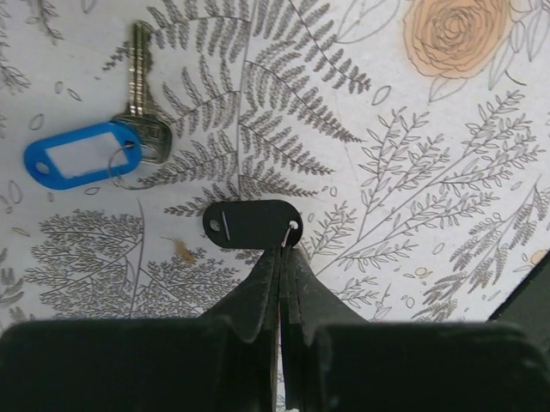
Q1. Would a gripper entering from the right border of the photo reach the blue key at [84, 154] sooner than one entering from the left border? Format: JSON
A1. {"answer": "no"}

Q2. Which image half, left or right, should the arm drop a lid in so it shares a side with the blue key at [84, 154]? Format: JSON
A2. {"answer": "left"}

